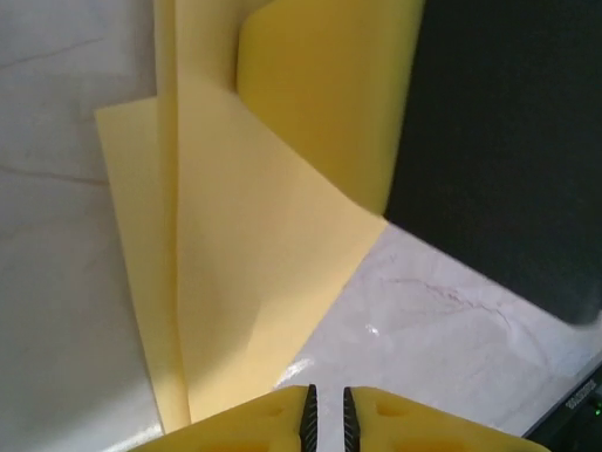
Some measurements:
the yellow paper at (128, 125) range from camera: 77 millimetres.
lateral correction for the yellow paper at (128, 125): Left.
